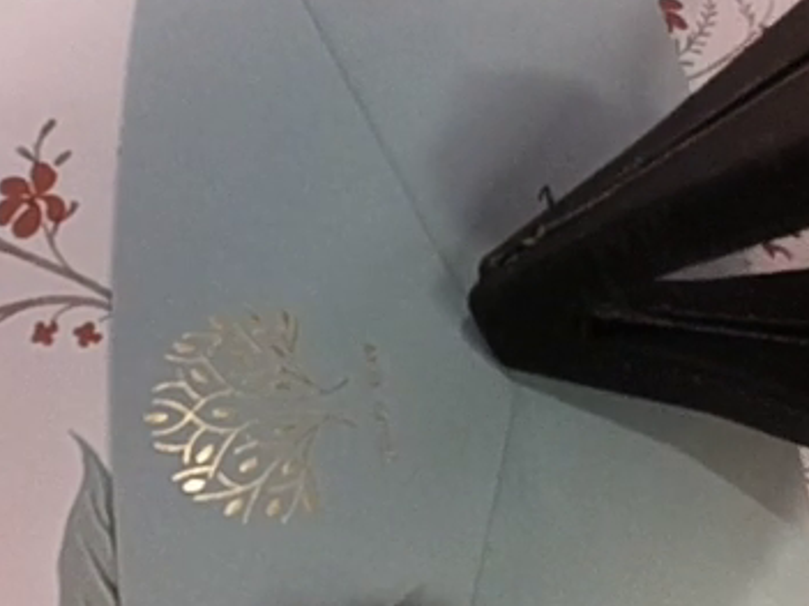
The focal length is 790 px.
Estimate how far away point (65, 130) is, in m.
0.118
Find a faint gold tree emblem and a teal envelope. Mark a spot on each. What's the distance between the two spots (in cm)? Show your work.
Faint gold tree emblem: at (240, 411), depth ≈ 10.6 cm
Teal envelope: at (367, 81), depth ≈ 13.6 cm
Gap across the image ≈ 5.5 cm
Depth gap = 13.6 - 10.6 = 3.0 cm
Straight-line distance = √(gap across the image² + depth gap²) = √(5.5² + 3.0²) = 6.3 cm
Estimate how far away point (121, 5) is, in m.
0.130
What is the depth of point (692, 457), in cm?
12.1
